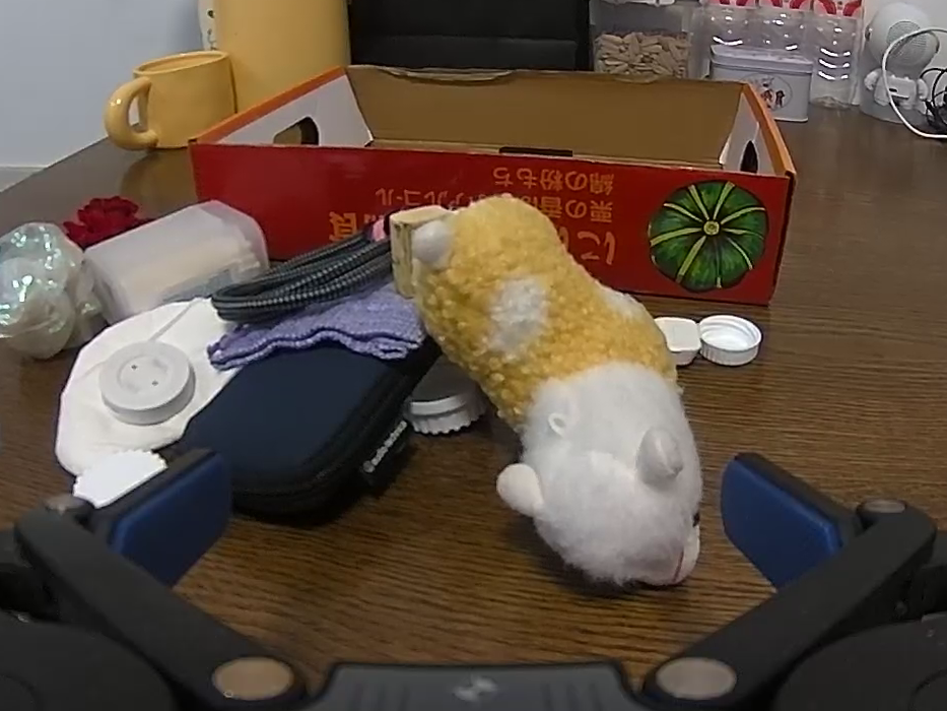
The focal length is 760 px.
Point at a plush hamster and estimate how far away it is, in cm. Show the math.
Position in the image: (578, 360)
Edge pixels: (476, 201), (664, 586)
Size in pixels = √((664 − 476)² + (586 − 201)²) = 428 px
Actual size ≈ 13.2 cm
Distance = focal length × actual size / size in pixels = 760 × 13.2 / 428 = 23.4 cm
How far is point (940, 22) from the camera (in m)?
0.73
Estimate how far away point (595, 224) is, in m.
0.38
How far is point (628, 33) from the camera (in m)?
0.73
